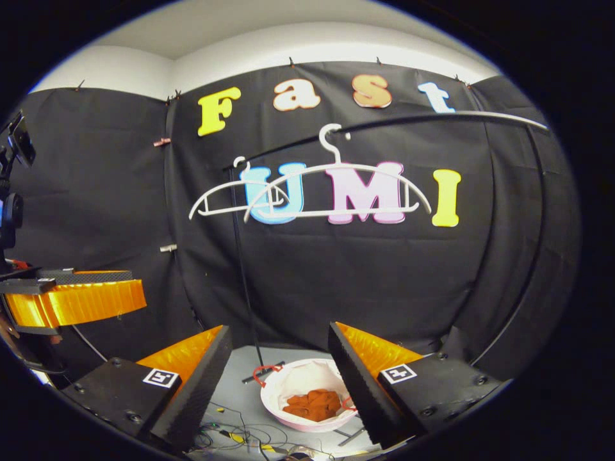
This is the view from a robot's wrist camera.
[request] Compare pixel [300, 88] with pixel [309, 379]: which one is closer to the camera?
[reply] pixel [309, 379]
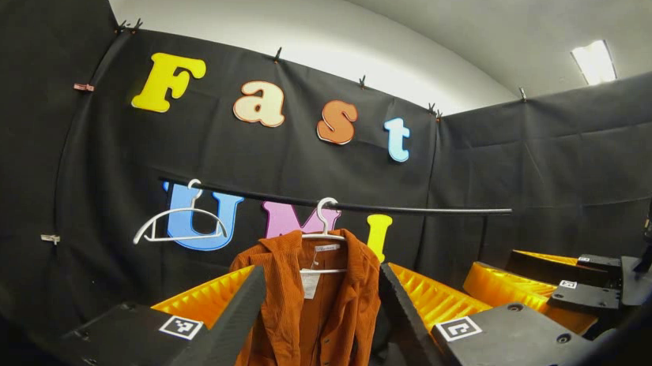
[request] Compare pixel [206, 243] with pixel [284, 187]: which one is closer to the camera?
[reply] pixel [206, 243]
